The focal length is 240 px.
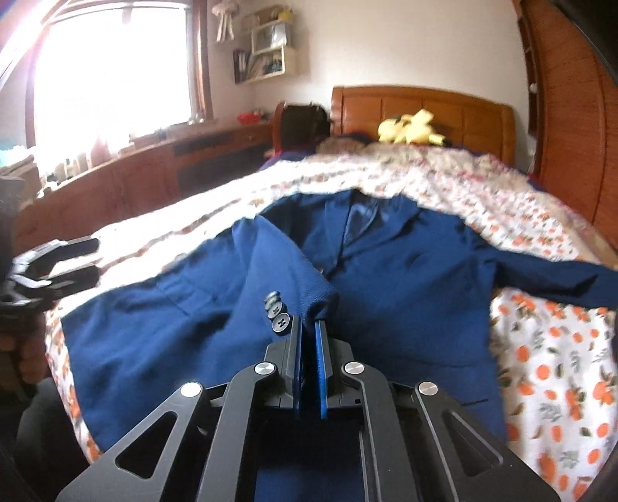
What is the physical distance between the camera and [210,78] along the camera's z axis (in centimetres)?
146.6

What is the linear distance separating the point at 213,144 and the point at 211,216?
109.9 centimetres

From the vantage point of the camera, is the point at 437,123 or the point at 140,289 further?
the point at 437,123

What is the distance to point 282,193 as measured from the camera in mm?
668

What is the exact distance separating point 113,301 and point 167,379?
18.7 cm

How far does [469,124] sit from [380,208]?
4.871 ft

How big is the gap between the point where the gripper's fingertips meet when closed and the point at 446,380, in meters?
0.12

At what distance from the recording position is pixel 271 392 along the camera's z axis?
2.90 inches

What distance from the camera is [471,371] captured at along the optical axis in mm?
147

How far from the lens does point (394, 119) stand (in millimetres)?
1386

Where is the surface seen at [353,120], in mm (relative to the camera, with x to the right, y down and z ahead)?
(350, -1120, 1608)

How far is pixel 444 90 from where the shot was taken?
119.3cm

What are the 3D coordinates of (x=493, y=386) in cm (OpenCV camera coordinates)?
(15.2, 10.2, 13.0)

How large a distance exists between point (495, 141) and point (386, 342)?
6.053 feet

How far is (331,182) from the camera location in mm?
760

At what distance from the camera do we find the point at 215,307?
0.880 feet

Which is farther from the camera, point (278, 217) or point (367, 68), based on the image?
point (367, 68)

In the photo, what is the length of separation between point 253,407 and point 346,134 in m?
1.89

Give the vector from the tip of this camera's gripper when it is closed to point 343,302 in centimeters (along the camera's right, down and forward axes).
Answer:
(3.8, 0.8, 13.1)

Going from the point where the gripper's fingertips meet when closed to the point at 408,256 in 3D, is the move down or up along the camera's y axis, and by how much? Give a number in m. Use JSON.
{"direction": "up", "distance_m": 0.046}

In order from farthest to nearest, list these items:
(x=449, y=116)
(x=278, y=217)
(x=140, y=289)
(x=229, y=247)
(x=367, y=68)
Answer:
(x=367, y=68) → (x=449, y=116) → (x=278, y=217) → (x=229, y=247) → (x=140, y=289)

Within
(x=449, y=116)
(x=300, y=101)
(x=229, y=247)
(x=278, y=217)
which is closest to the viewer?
(x=229, y=247)

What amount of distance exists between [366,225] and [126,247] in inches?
22.77

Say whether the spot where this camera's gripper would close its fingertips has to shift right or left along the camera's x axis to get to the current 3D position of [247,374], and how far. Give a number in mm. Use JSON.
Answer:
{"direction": "left", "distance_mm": 23}

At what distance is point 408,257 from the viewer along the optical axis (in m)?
0.34

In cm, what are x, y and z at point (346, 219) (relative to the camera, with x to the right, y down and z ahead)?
(7.8, -8.9, 48.1)

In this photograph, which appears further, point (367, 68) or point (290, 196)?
point (367, 68)
